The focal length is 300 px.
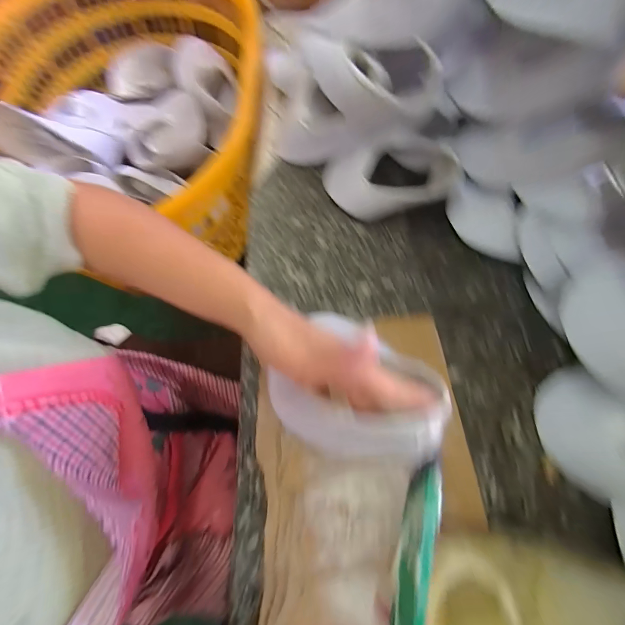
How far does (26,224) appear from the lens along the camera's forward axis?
19.9 cm

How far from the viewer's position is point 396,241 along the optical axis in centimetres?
38.8

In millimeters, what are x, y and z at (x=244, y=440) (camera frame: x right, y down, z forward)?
(-70, 131, 306)

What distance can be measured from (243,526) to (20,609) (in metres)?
0.155

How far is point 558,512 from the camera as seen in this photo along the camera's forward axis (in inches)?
11.41

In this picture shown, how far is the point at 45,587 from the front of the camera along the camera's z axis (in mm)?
174

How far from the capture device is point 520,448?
30.6 centimetres

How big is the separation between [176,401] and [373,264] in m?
0.318

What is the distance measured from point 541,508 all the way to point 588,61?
40.9 centimetres

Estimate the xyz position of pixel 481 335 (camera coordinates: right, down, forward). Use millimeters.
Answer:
(193, 26, 343)

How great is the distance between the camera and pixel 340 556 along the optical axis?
263 millimetres

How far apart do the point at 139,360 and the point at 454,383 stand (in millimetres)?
387

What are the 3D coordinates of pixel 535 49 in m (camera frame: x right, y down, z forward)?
(0.206, -0.243, 0.278)

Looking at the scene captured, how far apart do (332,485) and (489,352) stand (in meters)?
0.221

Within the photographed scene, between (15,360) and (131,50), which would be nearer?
(15,360)

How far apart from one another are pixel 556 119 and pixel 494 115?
0.059 meters

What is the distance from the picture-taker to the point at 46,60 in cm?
58.2

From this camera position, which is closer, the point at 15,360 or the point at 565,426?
the point at 15,360

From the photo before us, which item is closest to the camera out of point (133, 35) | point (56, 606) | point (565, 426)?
point (56, 606)

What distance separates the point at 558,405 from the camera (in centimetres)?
30.6

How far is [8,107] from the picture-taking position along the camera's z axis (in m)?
0.460

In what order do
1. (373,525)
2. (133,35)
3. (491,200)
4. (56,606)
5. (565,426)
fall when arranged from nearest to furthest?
(56,606) < (373,525) < (565,426) < (491,200) < (133,35)
